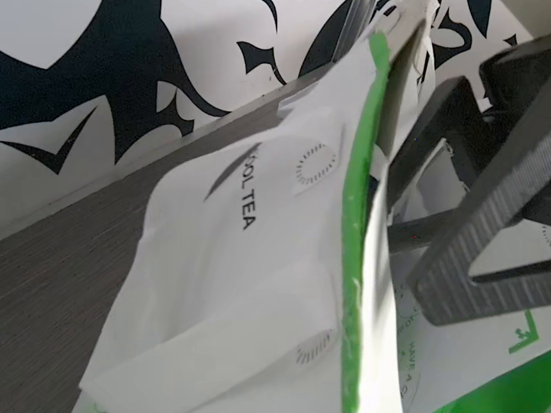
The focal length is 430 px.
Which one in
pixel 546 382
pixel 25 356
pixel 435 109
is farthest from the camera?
pixel 25 356

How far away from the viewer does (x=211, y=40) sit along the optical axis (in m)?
0.520

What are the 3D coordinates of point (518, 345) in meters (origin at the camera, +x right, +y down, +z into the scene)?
(0.135, 0.072, 0.216)

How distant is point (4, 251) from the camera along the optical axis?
37.9cm

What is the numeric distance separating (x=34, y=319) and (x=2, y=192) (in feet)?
0.366

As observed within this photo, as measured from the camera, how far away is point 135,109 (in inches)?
18.64

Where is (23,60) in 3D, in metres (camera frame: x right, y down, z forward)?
(-0.178, -0.099, 0.354)

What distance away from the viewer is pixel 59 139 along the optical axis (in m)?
0.416

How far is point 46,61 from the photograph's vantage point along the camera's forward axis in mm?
370

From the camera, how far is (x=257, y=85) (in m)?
0.657

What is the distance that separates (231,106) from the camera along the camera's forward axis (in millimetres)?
626

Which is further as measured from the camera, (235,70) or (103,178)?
(235,70)

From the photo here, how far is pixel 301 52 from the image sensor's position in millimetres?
723

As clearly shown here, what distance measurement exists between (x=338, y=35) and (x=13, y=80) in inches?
23.73

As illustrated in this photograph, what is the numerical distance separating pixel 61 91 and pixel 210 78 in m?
0.196

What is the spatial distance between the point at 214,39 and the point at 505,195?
0.475 meters

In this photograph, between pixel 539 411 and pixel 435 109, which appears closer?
pixel 435 109
